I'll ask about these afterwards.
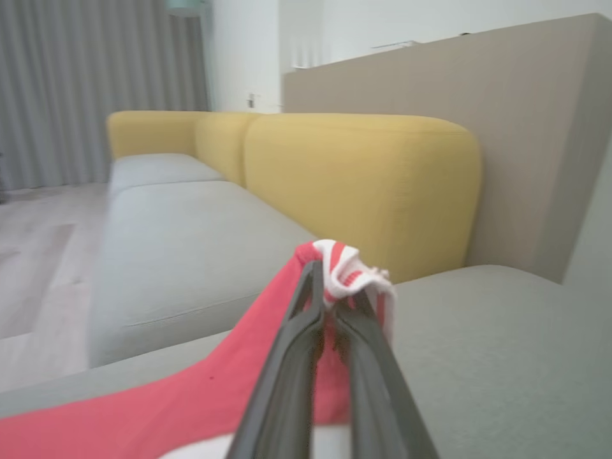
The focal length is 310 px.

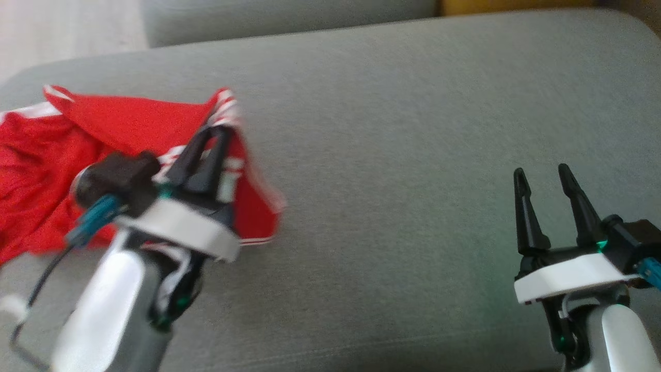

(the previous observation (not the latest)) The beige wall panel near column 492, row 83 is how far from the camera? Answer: 29.7 inches.
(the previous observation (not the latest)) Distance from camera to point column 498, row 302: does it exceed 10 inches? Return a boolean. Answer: True
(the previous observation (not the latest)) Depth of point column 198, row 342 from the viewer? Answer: 19.0 inches.
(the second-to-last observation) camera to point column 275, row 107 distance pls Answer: 77.0 inches.
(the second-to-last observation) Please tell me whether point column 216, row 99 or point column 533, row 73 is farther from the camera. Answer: Point column 216, row 99.
